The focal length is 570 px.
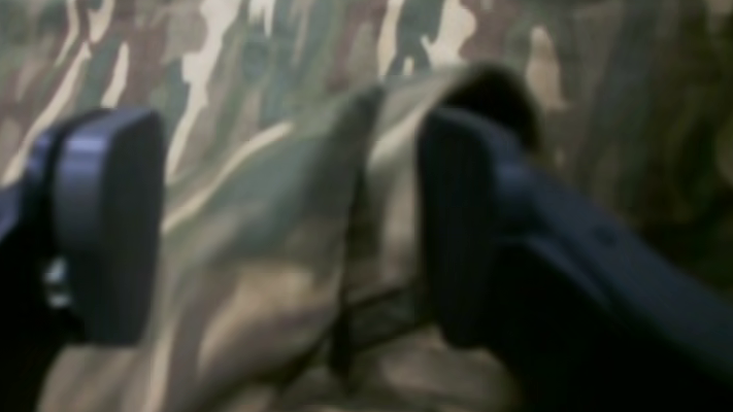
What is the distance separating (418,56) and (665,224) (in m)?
0.094

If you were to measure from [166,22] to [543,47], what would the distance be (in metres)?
0.155

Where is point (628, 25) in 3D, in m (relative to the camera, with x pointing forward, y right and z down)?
(0.185, 0.079, -0.056)

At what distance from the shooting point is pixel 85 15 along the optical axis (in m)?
0.247

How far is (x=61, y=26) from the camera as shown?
0.816 ft

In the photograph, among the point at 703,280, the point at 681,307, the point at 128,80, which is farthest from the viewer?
the point at 128,80

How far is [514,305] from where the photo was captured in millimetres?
85

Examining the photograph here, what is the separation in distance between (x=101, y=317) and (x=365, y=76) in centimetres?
14.5

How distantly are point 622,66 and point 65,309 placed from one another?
167 millimetres

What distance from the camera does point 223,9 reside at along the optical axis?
234 mm

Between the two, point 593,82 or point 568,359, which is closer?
point 568,359

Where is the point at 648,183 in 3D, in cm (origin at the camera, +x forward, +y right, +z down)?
(17.0, 7.7, -0.7)

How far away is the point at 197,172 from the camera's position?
208mm

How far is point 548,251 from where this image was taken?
77 mm

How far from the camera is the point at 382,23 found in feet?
0.703

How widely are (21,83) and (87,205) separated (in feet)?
0.691

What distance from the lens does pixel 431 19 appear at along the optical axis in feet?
0.689

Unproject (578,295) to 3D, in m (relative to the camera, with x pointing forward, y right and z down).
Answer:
(0.072, 0.025, 0.010)

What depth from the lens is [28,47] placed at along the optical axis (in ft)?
0.813

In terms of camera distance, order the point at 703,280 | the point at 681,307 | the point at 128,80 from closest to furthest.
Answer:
the point at 681,307
the point at 703,280
the point at 128,80

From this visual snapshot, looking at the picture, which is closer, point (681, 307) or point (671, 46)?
point (681, 307)

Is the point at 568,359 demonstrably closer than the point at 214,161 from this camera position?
Yes
